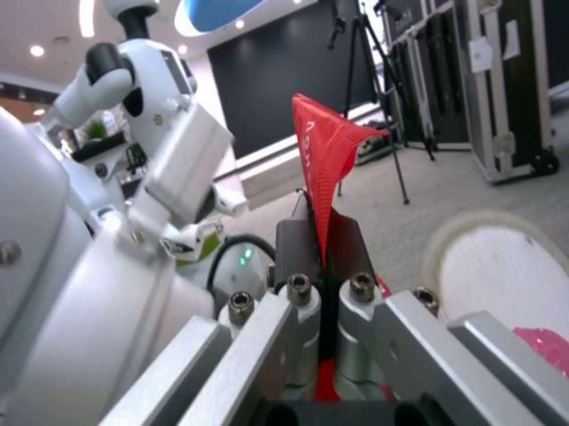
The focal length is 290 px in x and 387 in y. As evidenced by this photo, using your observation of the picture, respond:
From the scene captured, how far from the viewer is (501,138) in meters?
1.224

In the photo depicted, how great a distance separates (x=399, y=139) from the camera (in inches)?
108.82

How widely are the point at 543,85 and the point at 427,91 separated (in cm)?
99.1

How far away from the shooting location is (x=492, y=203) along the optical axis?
1.165m

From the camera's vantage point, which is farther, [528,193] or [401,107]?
[401,107]

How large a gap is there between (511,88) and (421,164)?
82.7 centimetres

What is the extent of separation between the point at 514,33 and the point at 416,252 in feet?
2.574

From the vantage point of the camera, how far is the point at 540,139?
1.171 m

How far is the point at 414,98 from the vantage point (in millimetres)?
2269

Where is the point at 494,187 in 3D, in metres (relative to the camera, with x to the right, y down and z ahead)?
(0.942, -0.079, 1.276)

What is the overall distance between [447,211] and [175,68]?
3.822ft

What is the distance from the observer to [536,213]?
0.988 meters

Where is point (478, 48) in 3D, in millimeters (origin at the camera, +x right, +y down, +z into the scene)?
(810, -510, 1189)

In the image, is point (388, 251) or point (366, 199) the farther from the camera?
point (366, 199)

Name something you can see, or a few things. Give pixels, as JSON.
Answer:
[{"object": "red wrapper", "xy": [323, 154]}]

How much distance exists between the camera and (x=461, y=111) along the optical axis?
5.855 feet

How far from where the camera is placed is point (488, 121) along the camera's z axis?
123.5 cm

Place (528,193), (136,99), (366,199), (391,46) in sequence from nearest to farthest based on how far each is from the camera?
(136,99) → (528,193) → (366,199) → (391,46)
